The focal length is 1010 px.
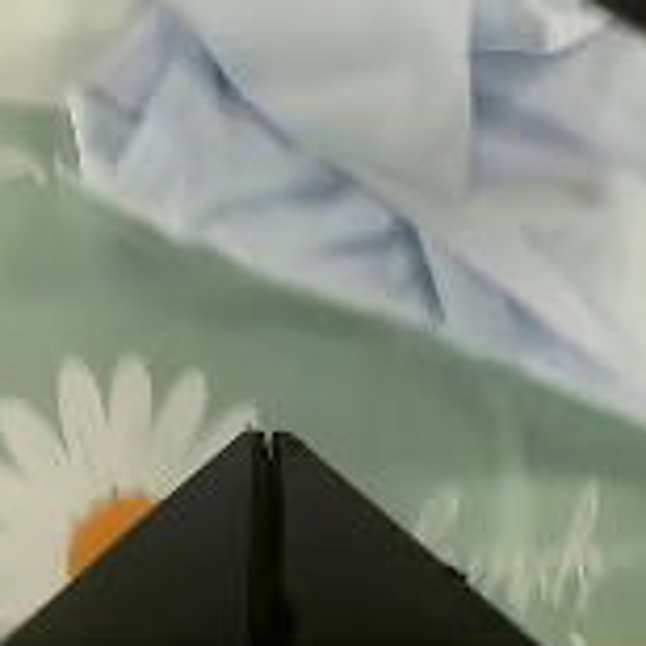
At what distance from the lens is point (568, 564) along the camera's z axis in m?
0.39

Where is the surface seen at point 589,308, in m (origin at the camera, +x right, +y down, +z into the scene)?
(0.106, -0.006, 0.405)

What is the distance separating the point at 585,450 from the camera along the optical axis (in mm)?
403

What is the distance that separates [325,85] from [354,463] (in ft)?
0.44

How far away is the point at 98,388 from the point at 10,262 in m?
0.05

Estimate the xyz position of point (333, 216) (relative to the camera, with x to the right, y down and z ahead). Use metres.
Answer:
(0.004, -0.038, 0.359)

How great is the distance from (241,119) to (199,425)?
0.10m

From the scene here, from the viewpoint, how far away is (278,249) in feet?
1.15

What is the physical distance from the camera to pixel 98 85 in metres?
0.32

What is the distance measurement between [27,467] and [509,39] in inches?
9.28

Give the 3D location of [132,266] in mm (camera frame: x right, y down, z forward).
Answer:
(-62, -18, 326)

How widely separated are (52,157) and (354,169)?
107mm

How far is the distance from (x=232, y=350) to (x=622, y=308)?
6.63 inches

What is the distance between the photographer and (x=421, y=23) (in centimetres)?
36.9

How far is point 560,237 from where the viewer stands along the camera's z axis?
0.40 meters

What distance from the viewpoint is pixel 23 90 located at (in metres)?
0.31

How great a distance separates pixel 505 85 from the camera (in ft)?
1.28

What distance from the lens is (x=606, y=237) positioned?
410 mm
